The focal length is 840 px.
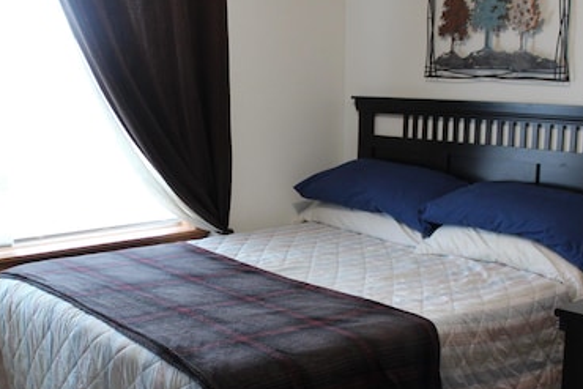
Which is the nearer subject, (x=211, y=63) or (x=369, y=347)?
(x=369, y=347)

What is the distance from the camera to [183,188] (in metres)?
3.84

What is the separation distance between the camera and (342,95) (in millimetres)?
4613

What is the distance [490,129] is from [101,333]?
7.03 ft

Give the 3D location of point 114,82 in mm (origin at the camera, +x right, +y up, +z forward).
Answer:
(-757, 478, 3545)

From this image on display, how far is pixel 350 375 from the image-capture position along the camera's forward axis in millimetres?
2379

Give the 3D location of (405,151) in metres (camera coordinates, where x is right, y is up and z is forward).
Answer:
(0.58, 0.22, 4.29)

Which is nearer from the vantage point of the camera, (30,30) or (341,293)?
(341,293)

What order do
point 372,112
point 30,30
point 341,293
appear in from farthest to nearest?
1. point 372,112
2. point 30,30
3. point 341,293

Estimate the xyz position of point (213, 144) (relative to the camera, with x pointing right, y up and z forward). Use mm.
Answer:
(-369, 238, 3953)

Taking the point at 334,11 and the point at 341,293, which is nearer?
the point at 341,293

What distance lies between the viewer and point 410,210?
149 inches

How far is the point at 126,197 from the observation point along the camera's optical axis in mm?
3859

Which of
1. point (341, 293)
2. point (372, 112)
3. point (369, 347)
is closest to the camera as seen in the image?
point (369, 347)

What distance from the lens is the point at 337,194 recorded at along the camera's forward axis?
13.5 feet

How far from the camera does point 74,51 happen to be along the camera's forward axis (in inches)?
139

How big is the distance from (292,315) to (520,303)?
0.83 meters

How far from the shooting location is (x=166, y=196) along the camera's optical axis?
3801 mm

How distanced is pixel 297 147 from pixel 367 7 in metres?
0.83

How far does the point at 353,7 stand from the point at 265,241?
1.48m

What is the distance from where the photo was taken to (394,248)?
3740 millimetres

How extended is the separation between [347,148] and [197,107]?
1088 millimetres

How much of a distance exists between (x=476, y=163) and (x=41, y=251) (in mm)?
2011
